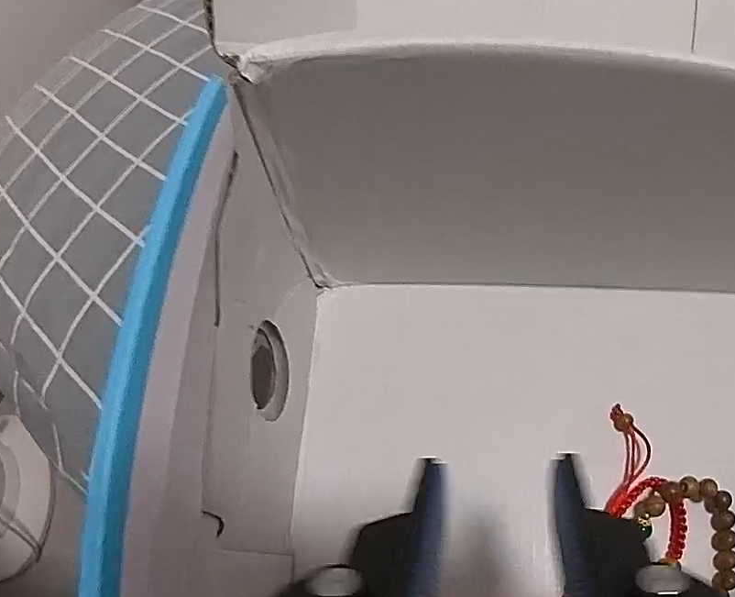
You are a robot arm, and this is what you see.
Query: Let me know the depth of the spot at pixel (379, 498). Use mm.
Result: It's about 197 millimeters away.
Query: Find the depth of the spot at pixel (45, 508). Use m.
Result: I'd say 0.775 meters.
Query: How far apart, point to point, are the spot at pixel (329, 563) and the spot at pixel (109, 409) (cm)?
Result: Straight line: 11.9 centimeters.
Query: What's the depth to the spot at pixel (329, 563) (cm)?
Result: The depth is 18.8 centimeters.
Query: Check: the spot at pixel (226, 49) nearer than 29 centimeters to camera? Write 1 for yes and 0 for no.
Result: 1
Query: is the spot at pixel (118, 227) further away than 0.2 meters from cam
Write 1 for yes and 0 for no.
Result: 1
